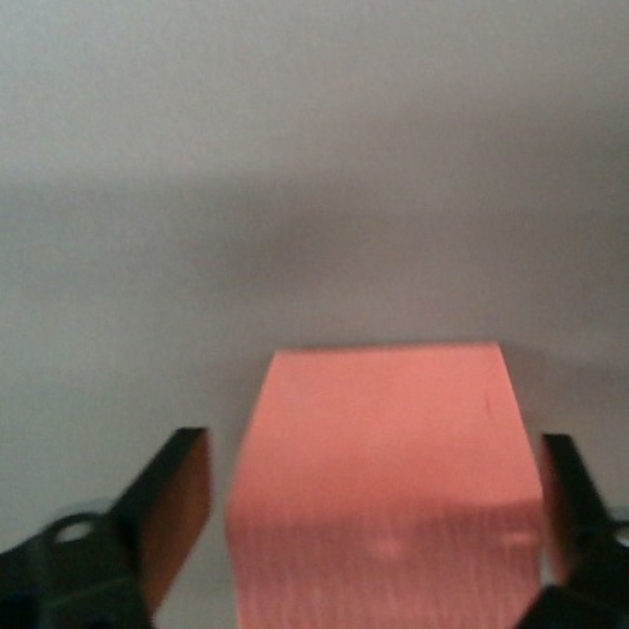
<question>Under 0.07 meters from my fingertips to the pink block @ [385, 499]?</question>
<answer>yes</answer>
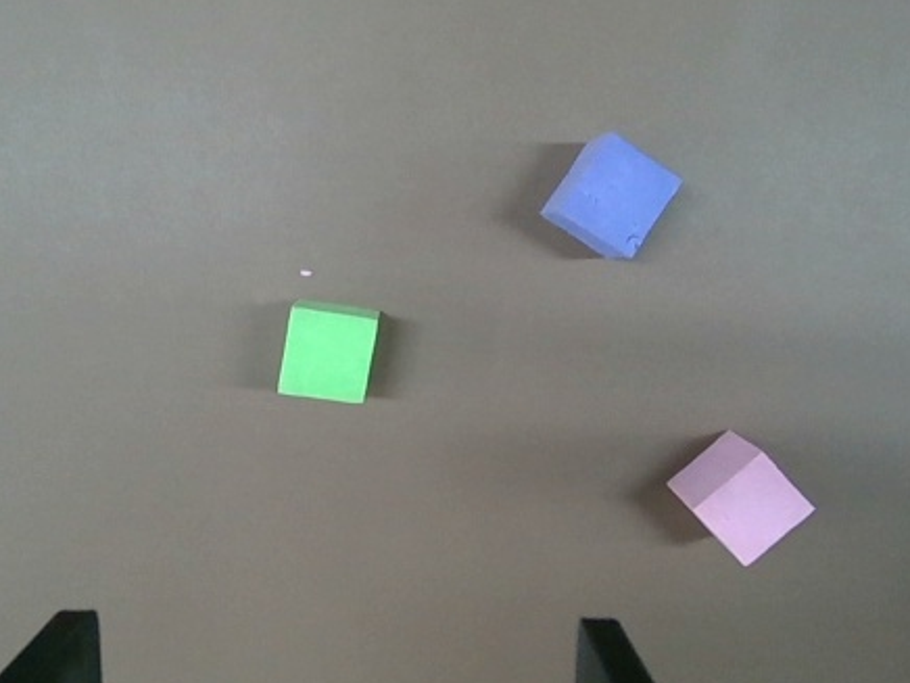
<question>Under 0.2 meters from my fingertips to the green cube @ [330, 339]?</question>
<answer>no</answer>
